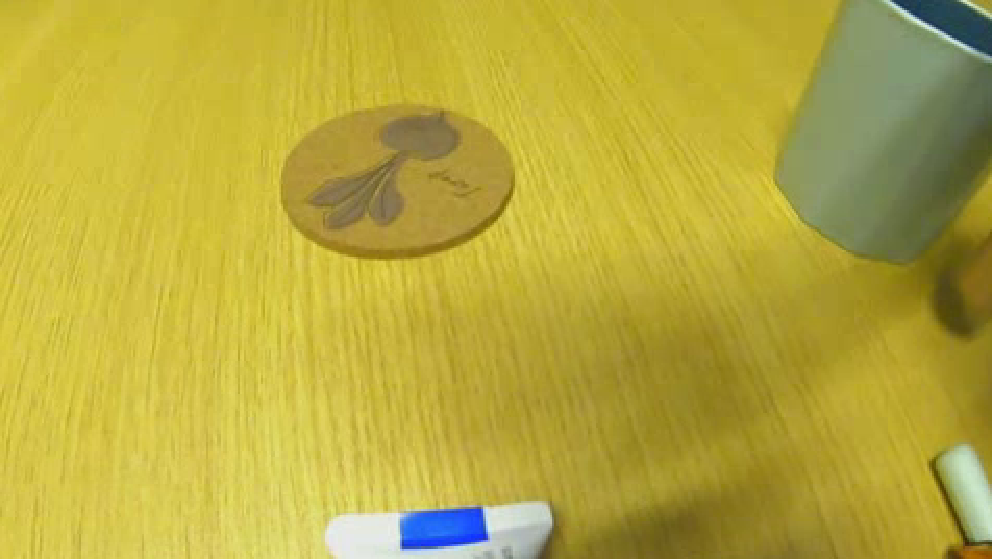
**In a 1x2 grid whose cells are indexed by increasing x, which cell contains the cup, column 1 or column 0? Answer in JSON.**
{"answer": "column 1"}

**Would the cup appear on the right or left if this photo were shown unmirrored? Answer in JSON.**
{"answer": "right"}

